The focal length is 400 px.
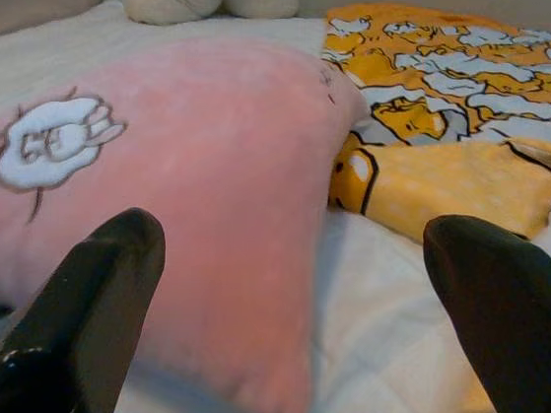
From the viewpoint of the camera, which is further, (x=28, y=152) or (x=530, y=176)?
(x=530, y=176)

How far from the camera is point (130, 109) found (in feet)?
0.83

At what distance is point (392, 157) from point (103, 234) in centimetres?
32.8

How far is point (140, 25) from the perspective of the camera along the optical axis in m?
0.97

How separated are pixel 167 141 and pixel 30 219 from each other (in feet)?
0.28

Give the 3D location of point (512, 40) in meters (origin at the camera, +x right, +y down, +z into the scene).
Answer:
(0.519, -0.364, 0.862)

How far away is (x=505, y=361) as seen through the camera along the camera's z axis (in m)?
0.07

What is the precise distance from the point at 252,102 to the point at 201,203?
0.10 meters

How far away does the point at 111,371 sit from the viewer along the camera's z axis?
0.07m

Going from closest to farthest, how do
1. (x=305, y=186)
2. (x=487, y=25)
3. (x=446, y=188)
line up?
(x=305, y=186) → (x=446, y=188) → (x=487, y=25)

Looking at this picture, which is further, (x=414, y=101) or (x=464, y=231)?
(x=414, y=101)

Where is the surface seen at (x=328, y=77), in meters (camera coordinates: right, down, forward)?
(0.048, -0.116, 0.354)

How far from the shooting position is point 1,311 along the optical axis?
0.26 meters

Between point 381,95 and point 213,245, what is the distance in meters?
0.45

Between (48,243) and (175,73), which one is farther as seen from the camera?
(175,73)

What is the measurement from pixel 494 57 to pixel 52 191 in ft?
2.66

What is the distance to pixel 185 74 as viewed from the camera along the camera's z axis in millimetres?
291

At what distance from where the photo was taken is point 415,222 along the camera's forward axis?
0.32 m

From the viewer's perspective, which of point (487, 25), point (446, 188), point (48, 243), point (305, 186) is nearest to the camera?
point (48, 243)

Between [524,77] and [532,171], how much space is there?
1.347 ft

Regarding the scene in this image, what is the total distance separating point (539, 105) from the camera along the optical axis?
1.821 ft

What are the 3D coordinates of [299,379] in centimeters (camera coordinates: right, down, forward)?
(1.2, 8.8, 20.3)

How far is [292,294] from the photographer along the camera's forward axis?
0.22 metres
